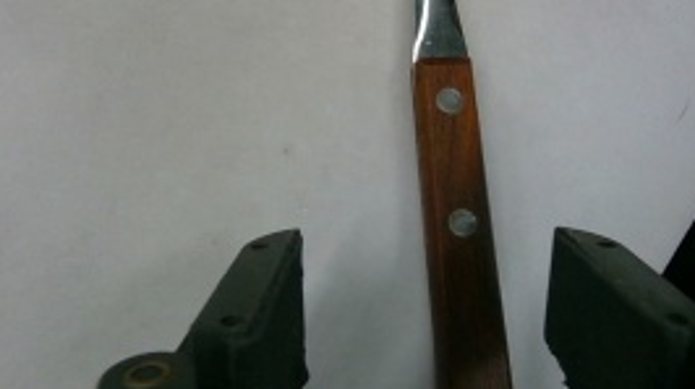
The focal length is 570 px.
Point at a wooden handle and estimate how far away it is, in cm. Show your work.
Pixel: (461, 298)
Opposite edges: (431, 292), (496, 284)
Size in pixels = √((496 − 431)² + (292 − 284)²) = 65 px
Actual size ≈ 1.4 cm
Distance from the camera = focal length × actual size ÷ size in pixels = 570 × 1.4 ÷ 65 = 12.3 cm
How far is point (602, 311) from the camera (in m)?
0.084
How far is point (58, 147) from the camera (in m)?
0.126
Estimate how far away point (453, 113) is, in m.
0.123
